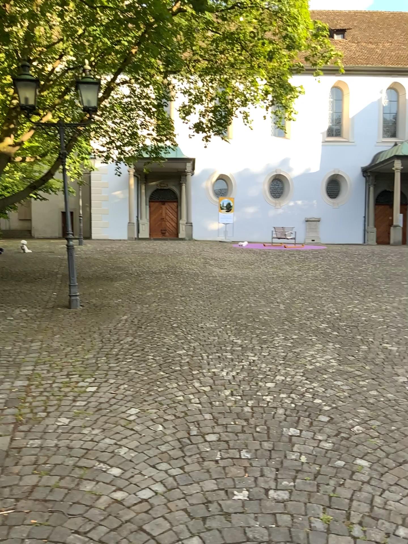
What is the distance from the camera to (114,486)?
90.0 inches

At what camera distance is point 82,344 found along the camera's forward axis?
193 inches

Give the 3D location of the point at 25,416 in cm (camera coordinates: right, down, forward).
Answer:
(-123, 104, 314)

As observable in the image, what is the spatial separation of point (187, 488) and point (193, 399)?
1.11 metres

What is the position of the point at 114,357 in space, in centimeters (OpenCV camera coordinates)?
(-87, 90, 447)

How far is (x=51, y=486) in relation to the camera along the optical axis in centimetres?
230

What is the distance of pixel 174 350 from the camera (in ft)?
15.2

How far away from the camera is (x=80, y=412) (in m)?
3.18

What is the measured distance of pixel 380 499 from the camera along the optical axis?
7.10 feet

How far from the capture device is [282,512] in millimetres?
2080

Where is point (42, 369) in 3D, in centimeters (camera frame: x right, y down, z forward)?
(-145, 94, 410)

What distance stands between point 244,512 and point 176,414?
110 centimetres

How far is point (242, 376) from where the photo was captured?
3.87 meters

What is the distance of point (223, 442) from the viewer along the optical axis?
8.95ft
